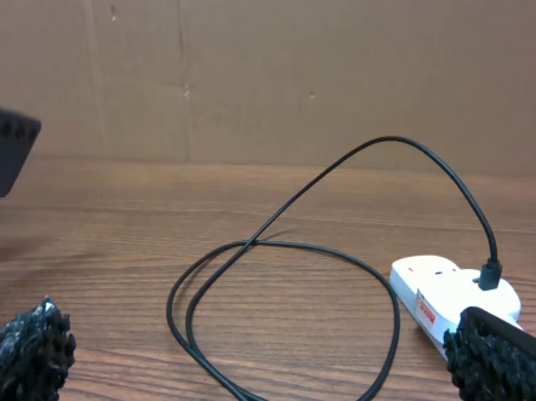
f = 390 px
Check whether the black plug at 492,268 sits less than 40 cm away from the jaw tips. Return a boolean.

True

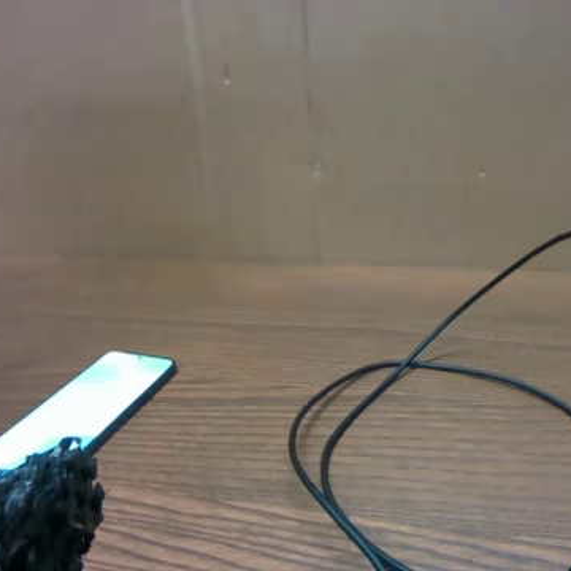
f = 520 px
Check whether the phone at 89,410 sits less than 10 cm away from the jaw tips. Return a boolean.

False

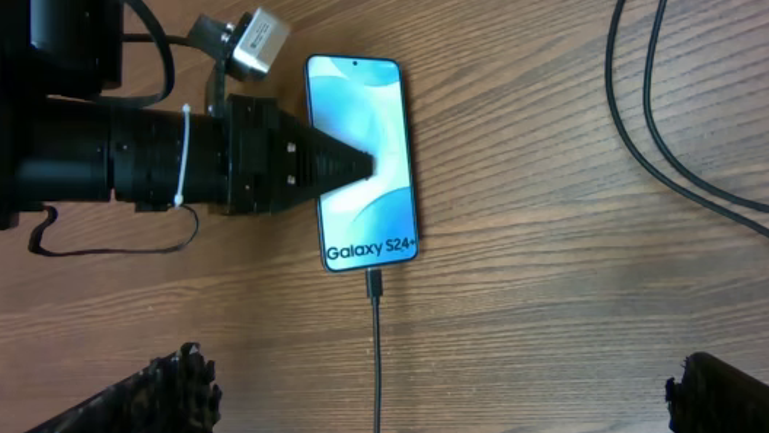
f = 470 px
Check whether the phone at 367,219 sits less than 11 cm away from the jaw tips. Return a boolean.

False

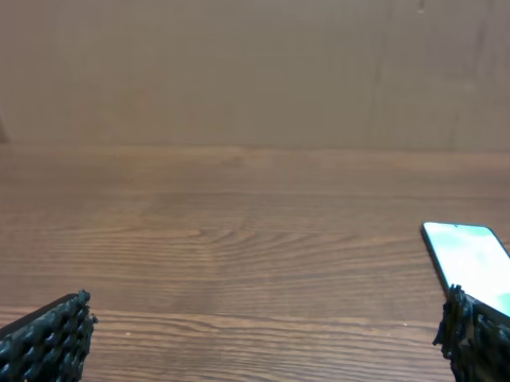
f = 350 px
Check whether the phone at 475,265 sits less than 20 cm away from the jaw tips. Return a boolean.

False

